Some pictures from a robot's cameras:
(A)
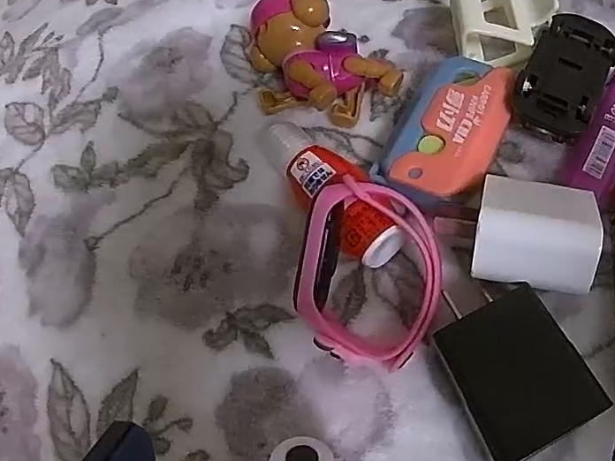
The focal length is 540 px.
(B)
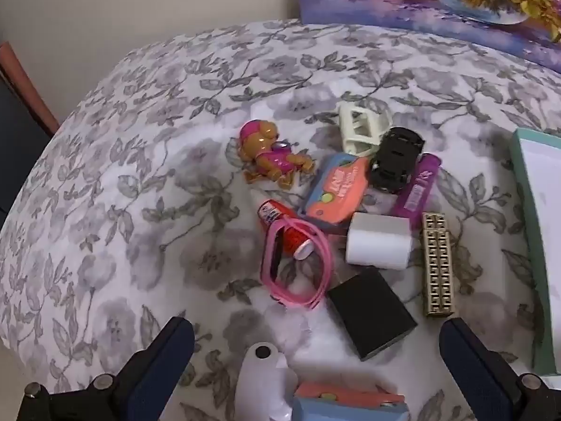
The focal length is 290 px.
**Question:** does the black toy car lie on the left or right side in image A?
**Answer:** right

